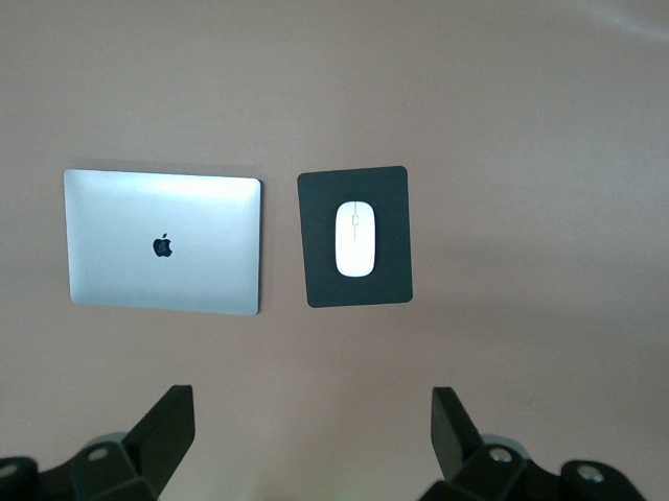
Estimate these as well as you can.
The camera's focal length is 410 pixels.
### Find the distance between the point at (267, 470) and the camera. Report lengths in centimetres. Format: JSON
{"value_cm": 68.6}

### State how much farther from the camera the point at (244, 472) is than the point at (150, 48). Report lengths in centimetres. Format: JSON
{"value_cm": 10.0}

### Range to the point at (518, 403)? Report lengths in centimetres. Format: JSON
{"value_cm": 65.1}

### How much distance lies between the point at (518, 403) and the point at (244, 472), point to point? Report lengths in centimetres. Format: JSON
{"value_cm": 47.4}

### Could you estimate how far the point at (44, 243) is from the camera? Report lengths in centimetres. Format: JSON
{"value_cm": 63.9}

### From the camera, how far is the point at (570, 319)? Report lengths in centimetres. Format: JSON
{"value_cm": 62.6}

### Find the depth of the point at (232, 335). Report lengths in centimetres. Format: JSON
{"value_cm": 65.1}

